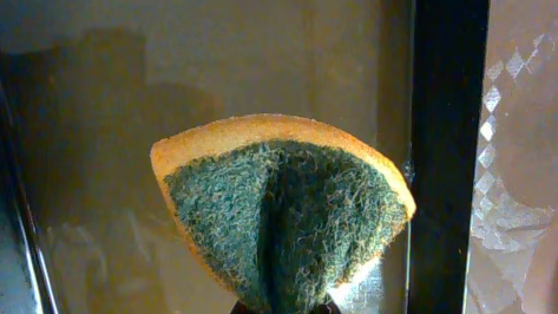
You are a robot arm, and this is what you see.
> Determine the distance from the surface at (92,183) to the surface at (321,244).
105 millimetres
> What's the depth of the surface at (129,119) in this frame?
145 millimetres
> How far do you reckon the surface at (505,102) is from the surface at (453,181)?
85 millimetres
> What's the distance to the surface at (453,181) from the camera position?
183 millimetres
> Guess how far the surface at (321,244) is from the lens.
77 millimetres
